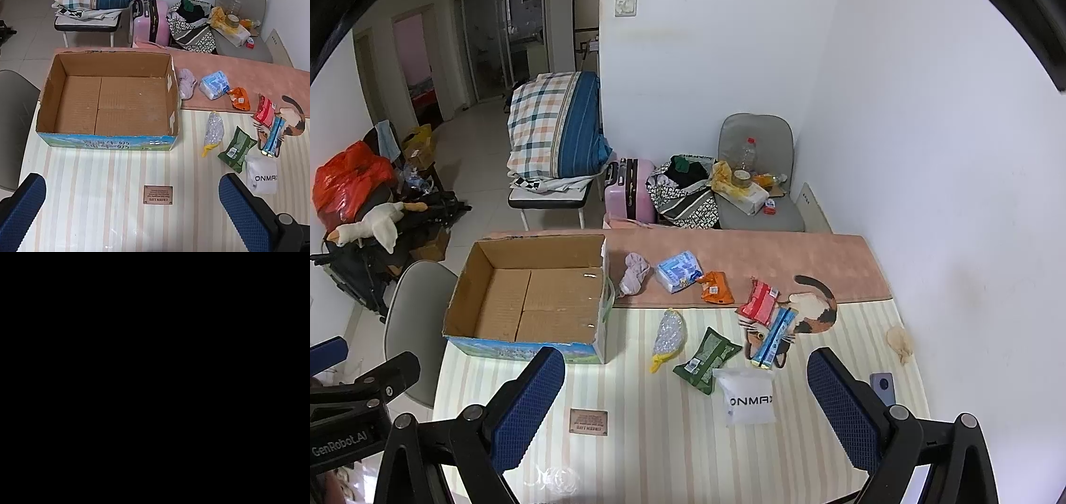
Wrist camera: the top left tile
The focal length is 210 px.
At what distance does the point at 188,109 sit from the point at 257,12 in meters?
1.11

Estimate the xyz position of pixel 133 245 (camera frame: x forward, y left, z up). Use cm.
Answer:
(45.8, 4.6, -29.7)

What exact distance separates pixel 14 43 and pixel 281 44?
2.22 m

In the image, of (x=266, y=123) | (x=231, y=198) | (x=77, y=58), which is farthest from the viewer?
(x=266, y=123)

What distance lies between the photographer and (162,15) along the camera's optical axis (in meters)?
1.14

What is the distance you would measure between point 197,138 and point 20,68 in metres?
1.59

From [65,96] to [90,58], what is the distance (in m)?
0.14

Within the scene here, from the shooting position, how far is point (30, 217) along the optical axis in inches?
3.36

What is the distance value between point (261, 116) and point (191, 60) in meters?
0.31

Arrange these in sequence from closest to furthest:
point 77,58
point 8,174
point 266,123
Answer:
1. point 8,174
2. point 77,58
3. point 266,123

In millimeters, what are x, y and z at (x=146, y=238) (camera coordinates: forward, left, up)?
(470, 13, -280)

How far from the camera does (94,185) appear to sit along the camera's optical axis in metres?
0.51

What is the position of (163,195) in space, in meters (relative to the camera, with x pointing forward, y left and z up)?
(0.520, -0.026, -0.179)

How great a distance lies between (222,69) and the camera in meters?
0.71

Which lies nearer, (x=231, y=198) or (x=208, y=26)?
(x=231, y=198)

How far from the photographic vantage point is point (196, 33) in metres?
1.22

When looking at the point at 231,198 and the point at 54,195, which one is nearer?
the point at 231,198

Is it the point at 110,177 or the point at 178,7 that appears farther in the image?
the point at 178,7

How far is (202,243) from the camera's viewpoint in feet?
1.56

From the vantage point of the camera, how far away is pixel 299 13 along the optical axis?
86.9 cm

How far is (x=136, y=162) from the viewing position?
546 millimetres

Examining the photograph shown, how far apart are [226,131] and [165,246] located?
0.37m

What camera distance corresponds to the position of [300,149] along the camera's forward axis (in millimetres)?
621
